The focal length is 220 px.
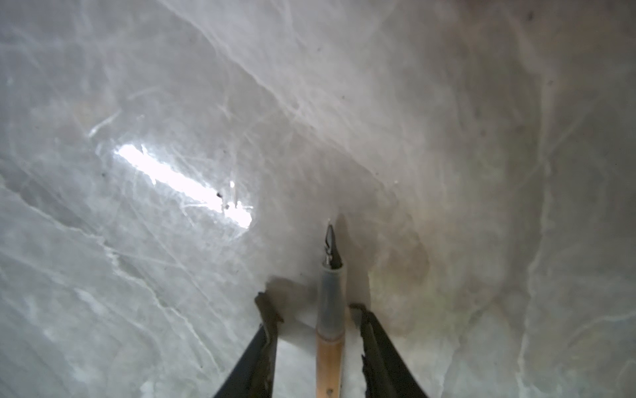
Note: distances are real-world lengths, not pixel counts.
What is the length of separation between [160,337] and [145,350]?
0.44 inches

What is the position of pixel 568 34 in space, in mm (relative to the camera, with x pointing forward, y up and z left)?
(63, 43, -71)

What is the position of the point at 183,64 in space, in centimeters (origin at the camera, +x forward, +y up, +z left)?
(6.4, 3.6, 3.8)

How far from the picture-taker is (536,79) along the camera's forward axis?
0.07 metres

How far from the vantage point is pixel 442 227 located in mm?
83

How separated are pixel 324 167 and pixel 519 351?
12.4 cm

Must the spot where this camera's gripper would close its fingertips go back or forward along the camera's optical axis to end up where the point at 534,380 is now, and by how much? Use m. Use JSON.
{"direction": "forward", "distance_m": 0.018}

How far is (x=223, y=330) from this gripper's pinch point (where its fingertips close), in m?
0.04

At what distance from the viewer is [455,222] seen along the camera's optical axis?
0.08 m

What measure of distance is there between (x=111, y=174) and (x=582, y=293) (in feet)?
0.61

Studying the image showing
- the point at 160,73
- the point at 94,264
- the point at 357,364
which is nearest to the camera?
the point at 160,73

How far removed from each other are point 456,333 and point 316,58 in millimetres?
119

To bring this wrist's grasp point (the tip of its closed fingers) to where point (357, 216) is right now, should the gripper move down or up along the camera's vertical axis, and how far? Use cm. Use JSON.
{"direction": "up", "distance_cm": 4.4}

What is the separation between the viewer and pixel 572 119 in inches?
2.79

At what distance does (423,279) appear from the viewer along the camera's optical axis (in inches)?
3.55

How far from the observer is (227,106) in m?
0.07

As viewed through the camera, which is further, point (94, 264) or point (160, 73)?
point (94, 264)

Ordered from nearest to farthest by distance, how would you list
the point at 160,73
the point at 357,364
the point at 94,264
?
the point at 160,73, the point at 94,264, the point at 357,364

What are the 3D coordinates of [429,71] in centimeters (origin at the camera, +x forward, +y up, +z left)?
(6.6, 3.5, -3.3)

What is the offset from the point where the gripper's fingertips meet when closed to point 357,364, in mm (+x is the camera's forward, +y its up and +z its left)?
(12, -23, -20)

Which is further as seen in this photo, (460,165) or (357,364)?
(357,364)

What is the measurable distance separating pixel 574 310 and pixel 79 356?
0.723 feet

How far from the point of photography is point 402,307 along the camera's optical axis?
0.311 ft

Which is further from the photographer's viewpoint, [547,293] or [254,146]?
[547,293]

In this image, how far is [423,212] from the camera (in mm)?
80

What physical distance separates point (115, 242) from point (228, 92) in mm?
68

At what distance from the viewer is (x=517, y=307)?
0.10 metres
